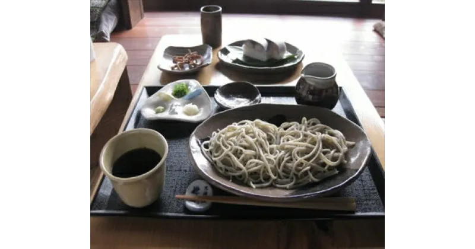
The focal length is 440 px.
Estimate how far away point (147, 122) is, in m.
0.697
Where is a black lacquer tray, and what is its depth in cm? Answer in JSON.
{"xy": [228, 211], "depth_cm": 52.7}
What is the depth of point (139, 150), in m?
0.550
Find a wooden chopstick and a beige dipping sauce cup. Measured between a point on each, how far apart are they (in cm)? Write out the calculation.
Wooden chopstick: at (301, 205), depth ~ 51.4 cm
Beige dipping sauce cup: at (141, 182), depth ~ 50.0 cm
Offset across the image ~ 18.8 cm
Depth offset = 51.4 - 50.0 = 1.4 cm
Total distance = sqrt(offset across the image**2 + depth offset**2) = sqrt(18.8**2 + 1.4**2) = 18.9 cm
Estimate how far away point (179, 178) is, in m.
0.577
